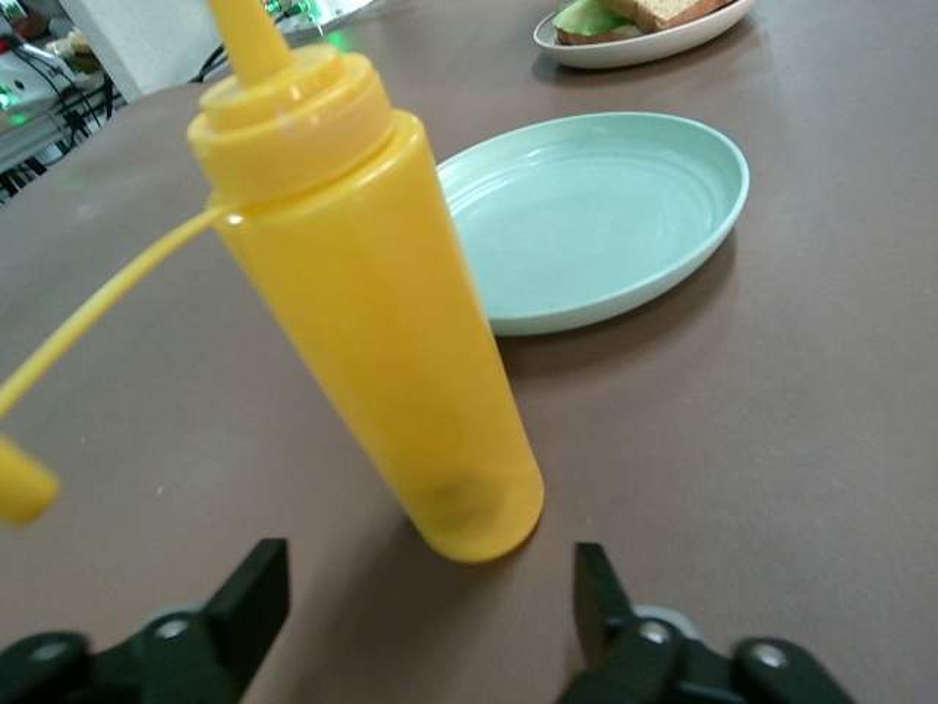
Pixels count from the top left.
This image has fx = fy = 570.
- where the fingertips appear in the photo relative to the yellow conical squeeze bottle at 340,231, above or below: below
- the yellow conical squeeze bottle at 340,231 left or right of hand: left
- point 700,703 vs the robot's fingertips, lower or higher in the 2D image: lower
